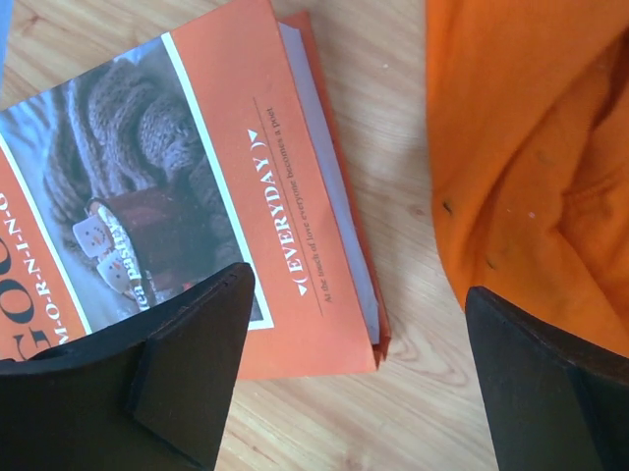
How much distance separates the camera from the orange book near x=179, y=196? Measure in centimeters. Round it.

22 cm.

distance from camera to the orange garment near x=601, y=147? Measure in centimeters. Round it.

14 cm.

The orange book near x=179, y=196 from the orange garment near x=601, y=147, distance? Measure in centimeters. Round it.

19 cm.

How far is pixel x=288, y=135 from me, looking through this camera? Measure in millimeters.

186 mm.

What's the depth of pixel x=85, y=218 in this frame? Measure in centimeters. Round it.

25 cm.

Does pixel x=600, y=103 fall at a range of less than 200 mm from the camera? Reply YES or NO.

YES.

